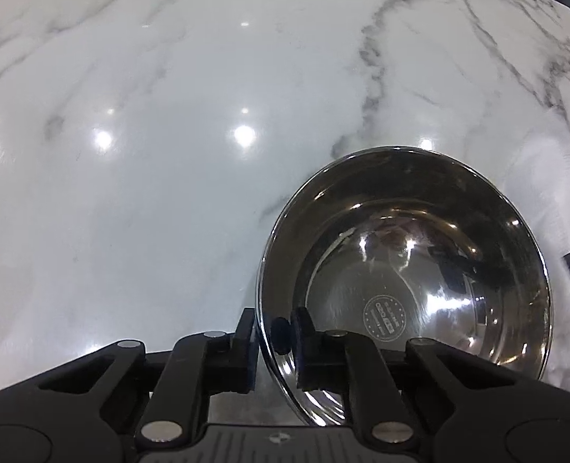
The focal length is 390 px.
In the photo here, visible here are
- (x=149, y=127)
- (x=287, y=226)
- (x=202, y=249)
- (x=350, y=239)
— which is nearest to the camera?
(x=287, y=226)

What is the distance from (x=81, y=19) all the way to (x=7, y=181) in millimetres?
159

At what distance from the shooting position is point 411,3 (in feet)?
1.07

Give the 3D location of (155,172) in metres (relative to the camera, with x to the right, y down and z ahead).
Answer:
(-0.077, -0.035, 0.223)

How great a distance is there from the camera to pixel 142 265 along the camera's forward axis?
0.20 meters

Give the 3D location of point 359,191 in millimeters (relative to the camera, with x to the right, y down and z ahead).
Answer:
(34, -18, 180)

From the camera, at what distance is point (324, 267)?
7.29 inches

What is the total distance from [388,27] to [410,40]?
0.02m

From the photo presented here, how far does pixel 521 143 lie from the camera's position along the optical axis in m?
0.28

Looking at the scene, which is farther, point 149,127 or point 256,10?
point 256,10

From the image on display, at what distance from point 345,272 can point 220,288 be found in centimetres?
6.6

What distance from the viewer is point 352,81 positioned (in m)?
0.27

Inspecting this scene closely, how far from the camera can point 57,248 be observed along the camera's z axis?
0.649 ft

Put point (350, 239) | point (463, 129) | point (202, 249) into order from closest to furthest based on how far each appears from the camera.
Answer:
point (350, 239) < point (202, 249) < point (463, 129)

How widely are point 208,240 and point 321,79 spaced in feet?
0.47

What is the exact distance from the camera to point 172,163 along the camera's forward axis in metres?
0.23

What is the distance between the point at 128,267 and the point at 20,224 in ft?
0.26

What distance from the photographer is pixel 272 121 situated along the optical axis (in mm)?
248

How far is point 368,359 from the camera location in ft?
0.29

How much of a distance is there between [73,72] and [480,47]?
0.36 meters

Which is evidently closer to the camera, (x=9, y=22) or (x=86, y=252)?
(x=86, y=252)

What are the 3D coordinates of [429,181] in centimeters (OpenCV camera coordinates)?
(7.0, -2.4, 18.0)

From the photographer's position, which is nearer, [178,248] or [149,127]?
[178,248]
